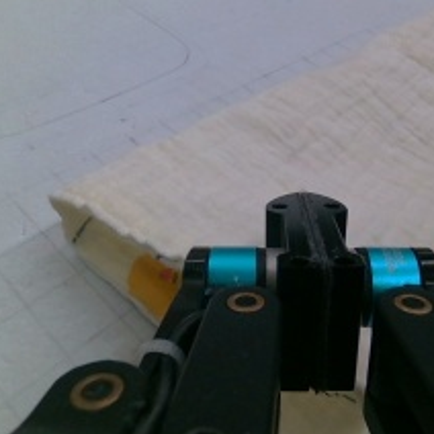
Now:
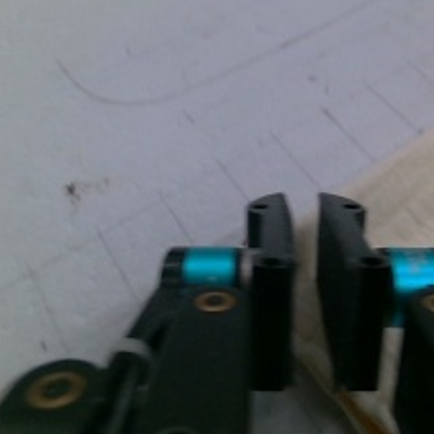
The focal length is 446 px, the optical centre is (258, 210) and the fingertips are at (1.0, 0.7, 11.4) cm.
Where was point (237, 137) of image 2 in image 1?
[67, 157]
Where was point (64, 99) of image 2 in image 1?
out of view
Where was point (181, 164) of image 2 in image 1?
[23, 175]
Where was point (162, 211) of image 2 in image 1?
[9, 204]
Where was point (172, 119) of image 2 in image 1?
[17, 147]
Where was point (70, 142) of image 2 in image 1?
out of view
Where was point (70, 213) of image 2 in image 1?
out of view
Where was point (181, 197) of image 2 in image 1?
[23, 194]
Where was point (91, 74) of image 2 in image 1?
out of view
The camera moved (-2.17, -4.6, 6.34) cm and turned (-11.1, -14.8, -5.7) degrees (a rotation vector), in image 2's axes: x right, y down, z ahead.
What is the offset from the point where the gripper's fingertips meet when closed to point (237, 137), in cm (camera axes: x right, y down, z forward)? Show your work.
Match in image 1: (67, 157)
Lens distortion: small
With the camera's turn undone = (67, 157) rotated by (11.1, 14.8, 5.7) degrees = (197, 60)
Parallax in y = 60 - 137 = -77 px
Pixels from centre = 60 - 210 = -150 px
Depth = (focal length * move down - pixels from centre * move ahead) / parallax = (446 * (-4.6) - (-150) * 6.34) / (-77) = (-2051.6 - (-951)) / (-77) = -1100.6 / (-77) = 14.3 cm
Right of the camera = (x - centre x) * depth / focal length = (237 - 258) * 14.3 / 446 = -0.7 cm
Down from the camera = (y - centre y) * depth / focal length = (137 - 210) * 14.3 / 446 = -2.3 cm
From the fingertips = (right, down, depth) - fingertips = (-0.7, -2.3, 14.3) - (1.0, 0.7, 11.4) = (-1.7, -3.0, 2.9) cm
Would the fingertips close on that exact spot? no
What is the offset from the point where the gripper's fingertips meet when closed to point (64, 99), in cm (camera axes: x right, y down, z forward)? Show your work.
Match in image 1: out of view, so can't triangulate
Estimated depth ≈ 14.6 cm
Right of the camera = (x - centre x) * depth / focal length = (64 - 258) * 14.6 / 446 = -6.4 cm
Down from the camera = (y - centre y) * depth / focal length = (99 - 210) * 14.6 / 446 = -3.6 cm
From the fingertips = (right, down, depth) - fingertips = (-6.4, -3.6, 14.6) - (1.0, 0.7, 11.4) = (-7.4, -4.3, 3.2) cm
Would the fingertips close on that exact spot? no
